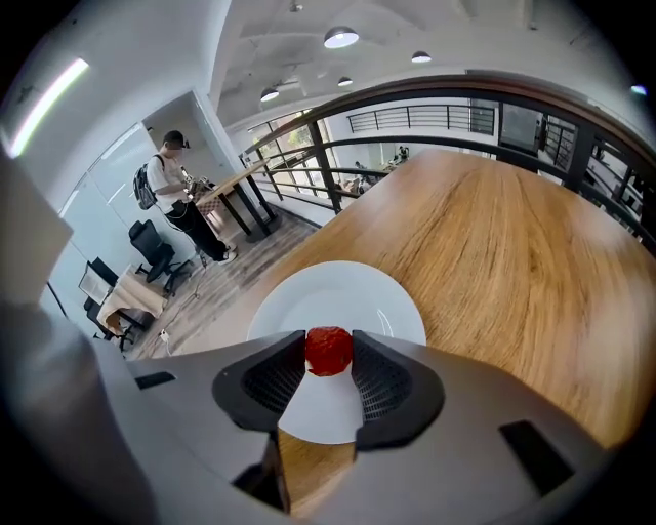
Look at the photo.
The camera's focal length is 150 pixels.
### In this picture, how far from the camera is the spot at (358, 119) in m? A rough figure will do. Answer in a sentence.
The depth is 4.4 m.

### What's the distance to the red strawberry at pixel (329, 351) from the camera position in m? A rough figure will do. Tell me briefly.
0.1 m, roughly.

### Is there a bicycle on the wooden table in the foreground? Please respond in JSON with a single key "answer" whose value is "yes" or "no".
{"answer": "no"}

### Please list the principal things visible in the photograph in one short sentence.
The photograph shows a gripper, a red object, a plate, wooden tables, a railing, office chairs, ceiling lamps and a standing person.

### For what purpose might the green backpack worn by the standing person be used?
The backpack is black, not green; it may carry belongings.

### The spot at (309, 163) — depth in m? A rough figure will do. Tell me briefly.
About 5.0 m from the camera.

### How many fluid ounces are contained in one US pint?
16 US fluid ounces.

